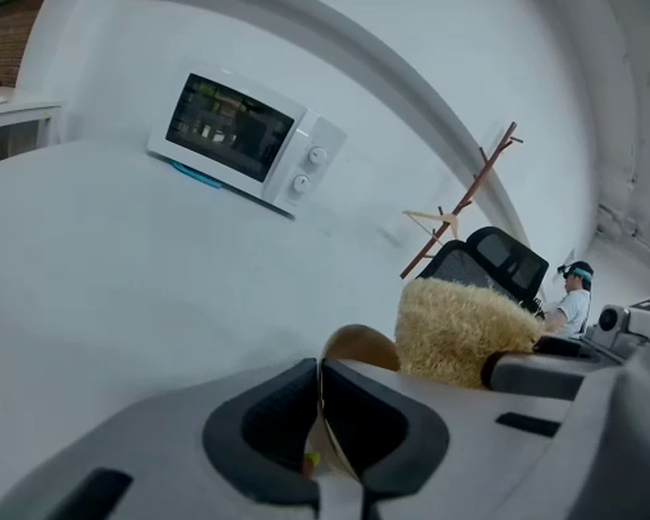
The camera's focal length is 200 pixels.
[request] Give me the range from the camera to the spot at (332,140).
[reply] Approx. 42 cm
[request] Determine whether the spot at (190,366) or the spot at (300,109) is closer to the camera.
[reply] The spot at (190,366)
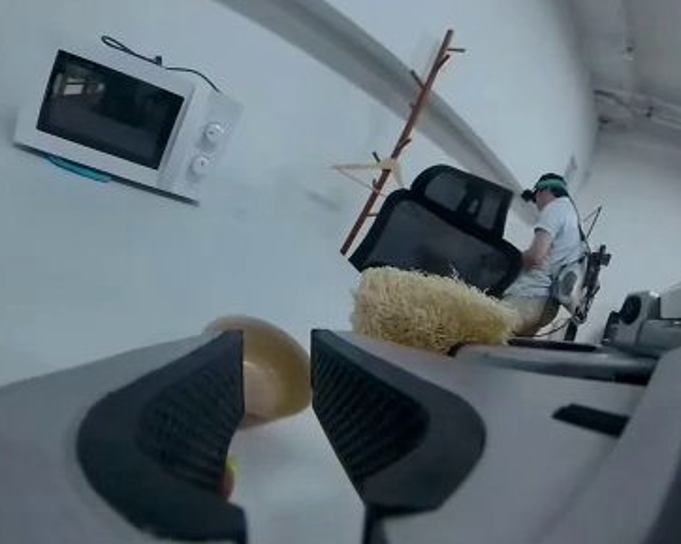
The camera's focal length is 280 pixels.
[request] Give me the range from the camera to the spot at (422,34).
[reply] Approx. 95 cm
[request] Determine whether the spot at (510,147) or the spot at (303,189) is closer to the camera.
[reply] The spot at (303,189)
